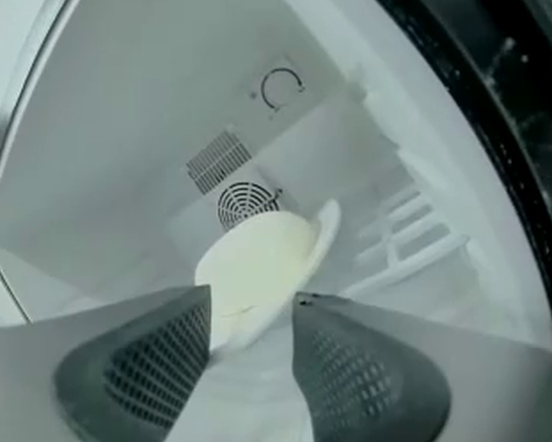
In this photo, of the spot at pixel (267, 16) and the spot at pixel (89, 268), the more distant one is the spot at pixel (89, 268).
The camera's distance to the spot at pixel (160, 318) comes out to 8.4 centimeters.
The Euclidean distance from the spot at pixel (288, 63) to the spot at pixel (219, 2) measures 13.6 centimeters.
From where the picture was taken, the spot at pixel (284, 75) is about 25.9 centimeters away.
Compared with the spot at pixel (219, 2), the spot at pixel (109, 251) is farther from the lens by 20.7 centimeters.
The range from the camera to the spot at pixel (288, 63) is 25.1 centimeters.
